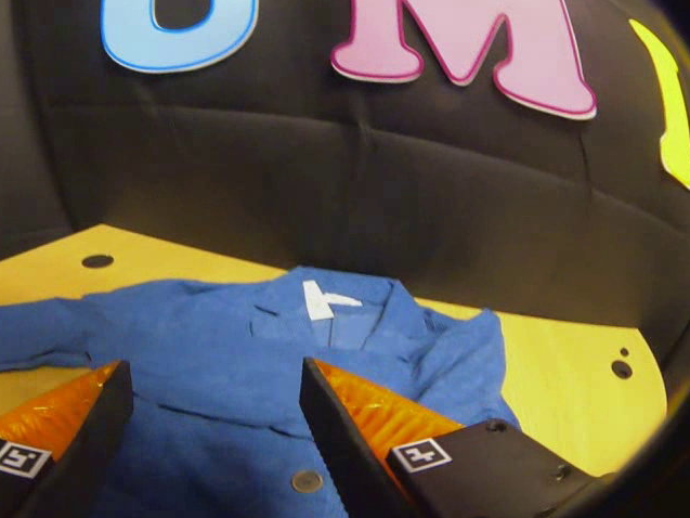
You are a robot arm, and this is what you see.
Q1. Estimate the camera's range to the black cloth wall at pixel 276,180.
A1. 47.0 centimetres

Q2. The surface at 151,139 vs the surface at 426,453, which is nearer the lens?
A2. The surface at 426,453

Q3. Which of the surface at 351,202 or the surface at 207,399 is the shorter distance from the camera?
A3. The surface at 207,399

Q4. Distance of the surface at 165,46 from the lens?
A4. 36.7 centimetres

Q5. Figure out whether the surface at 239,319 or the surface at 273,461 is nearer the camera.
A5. The surface at 273,461

